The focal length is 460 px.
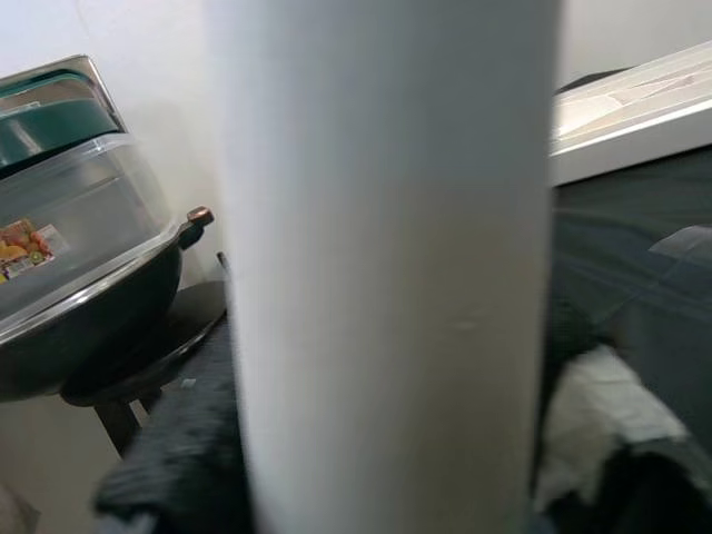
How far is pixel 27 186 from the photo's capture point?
0.500 metres

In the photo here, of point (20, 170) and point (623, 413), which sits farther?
point (20, 170)

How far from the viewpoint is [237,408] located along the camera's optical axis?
67mm

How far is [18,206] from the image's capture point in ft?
1.640

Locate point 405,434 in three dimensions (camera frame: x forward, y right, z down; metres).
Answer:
(0.063, 0.006, 0.024)

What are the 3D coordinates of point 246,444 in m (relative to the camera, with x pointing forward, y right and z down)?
(0.066, -0.017, 0.027)

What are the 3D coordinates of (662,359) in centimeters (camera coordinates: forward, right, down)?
(20.3, 13.6, 4.4)

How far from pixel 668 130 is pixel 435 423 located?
0.475 metres

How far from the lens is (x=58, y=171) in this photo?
0.514m

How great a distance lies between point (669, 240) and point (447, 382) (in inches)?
11.01

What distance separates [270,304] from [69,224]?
57.0 cm

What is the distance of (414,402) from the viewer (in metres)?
0.062

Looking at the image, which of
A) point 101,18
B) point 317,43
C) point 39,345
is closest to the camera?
point 317,43

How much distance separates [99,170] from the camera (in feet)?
1.831

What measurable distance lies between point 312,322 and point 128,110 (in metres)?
0.833

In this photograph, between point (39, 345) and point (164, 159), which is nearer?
point (39, 345)

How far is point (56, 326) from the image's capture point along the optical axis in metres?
0.472

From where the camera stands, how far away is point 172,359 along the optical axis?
1.817 ft

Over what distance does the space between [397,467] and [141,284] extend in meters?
0.573

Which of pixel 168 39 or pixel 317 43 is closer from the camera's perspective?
pixel 317 43

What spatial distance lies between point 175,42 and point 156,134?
0.154m

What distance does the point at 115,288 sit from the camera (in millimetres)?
523

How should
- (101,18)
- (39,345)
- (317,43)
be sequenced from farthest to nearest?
(101,18), (39,345), (317,43)
